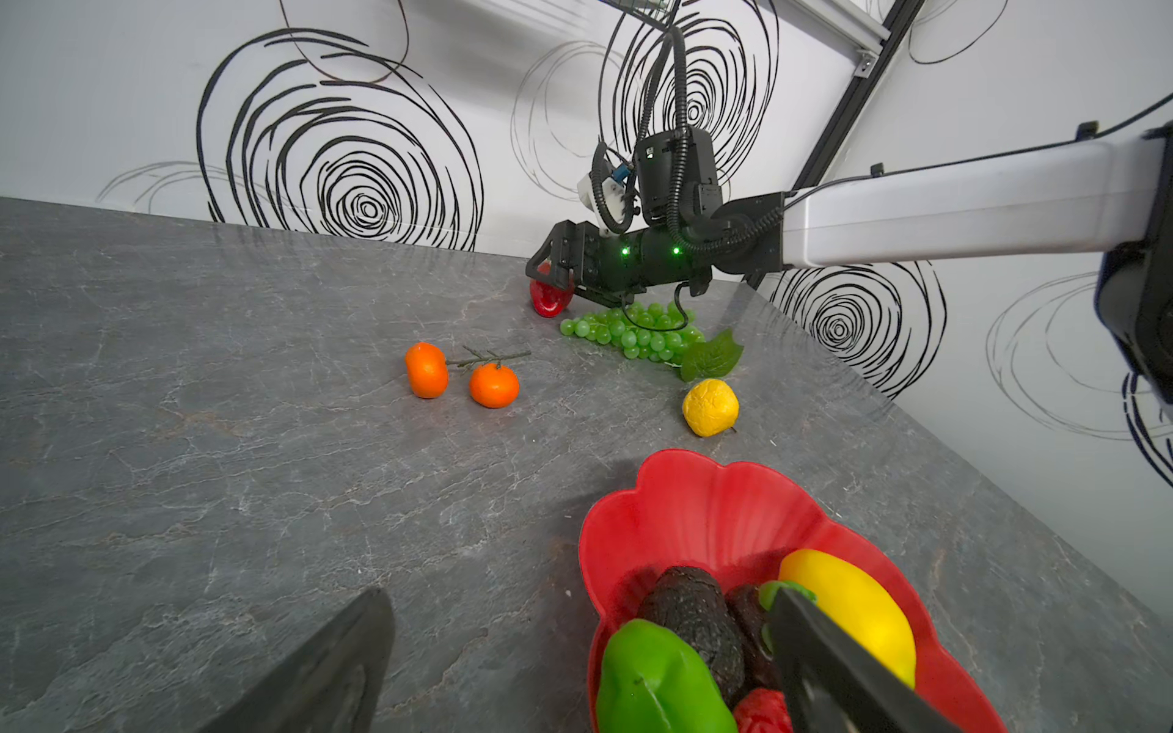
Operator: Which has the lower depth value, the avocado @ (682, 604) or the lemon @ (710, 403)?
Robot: the avocado
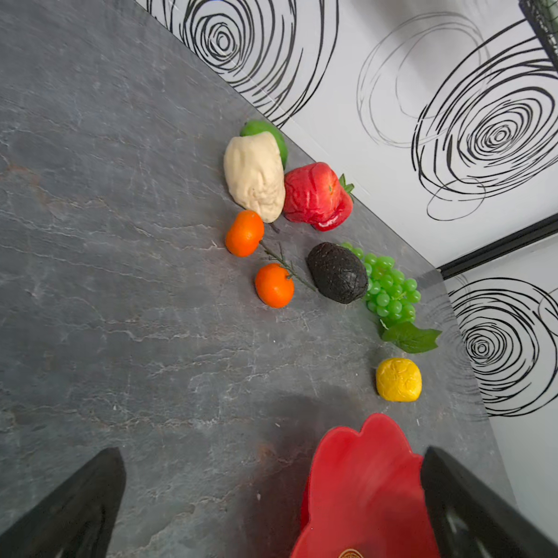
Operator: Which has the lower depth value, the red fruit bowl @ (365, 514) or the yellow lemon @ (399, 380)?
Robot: the red fruit bowl
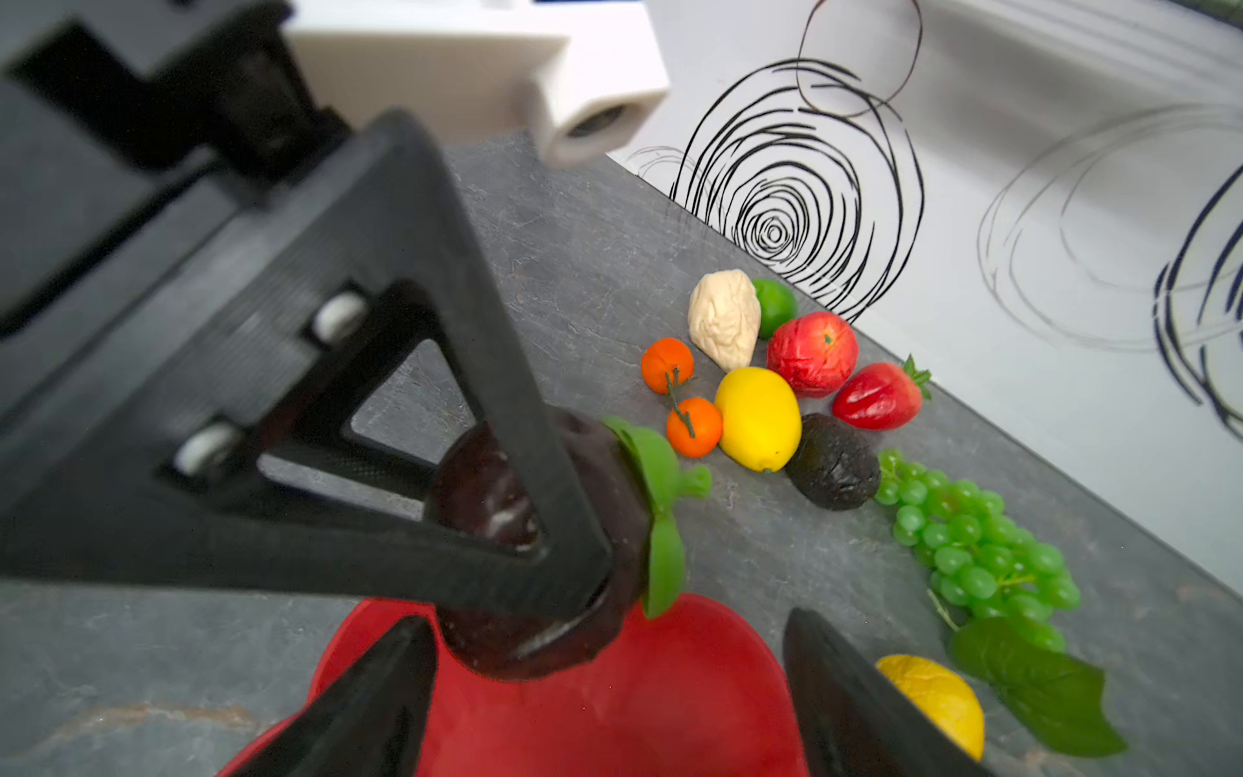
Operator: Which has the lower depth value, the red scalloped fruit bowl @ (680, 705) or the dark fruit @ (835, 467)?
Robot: the red scalloped fruit bowl
